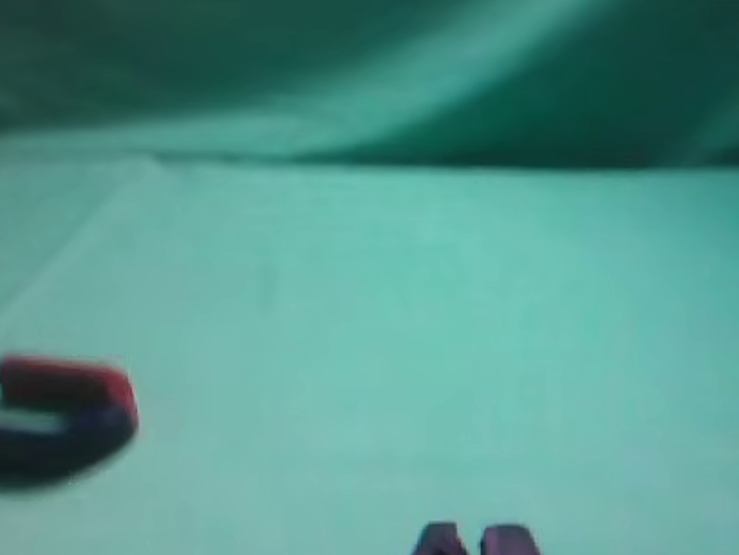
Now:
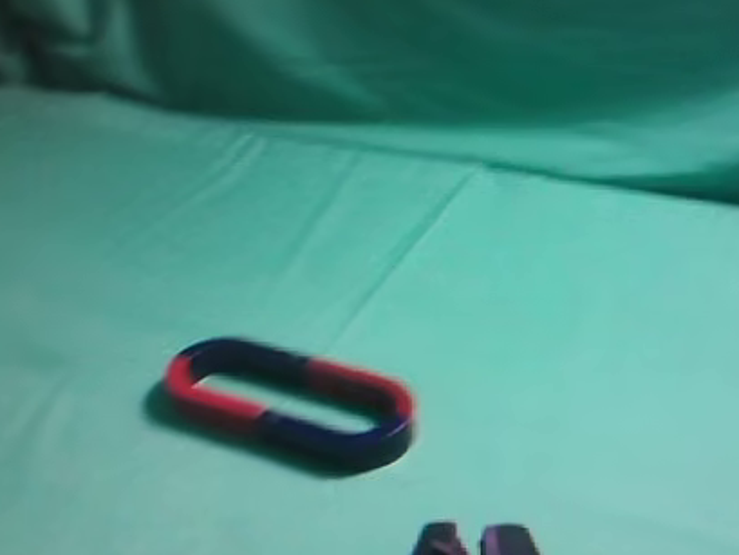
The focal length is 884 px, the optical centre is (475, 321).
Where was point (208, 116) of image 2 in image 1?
out of view
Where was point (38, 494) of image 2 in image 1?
out of view
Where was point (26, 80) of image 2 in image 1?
out of view
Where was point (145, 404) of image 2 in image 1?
out of view
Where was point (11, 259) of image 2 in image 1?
out of view
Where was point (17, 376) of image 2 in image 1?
out of view
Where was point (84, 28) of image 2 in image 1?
out of view
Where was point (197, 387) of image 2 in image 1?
out of view
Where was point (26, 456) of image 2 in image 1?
out of view
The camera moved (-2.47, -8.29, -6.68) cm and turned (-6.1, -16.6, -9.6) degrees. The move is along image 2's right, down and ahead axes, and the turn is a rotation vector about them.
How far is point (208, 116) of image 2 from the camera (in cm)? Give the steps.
Same point in image 1: out of view, so can't triangulate
Depth by eye ≈ 82.8 cm
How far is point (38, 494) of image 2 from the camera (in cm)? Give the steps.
Same point in image 1: out of view, so can't triangulate
Depth by eye ≈ 45.4 cm
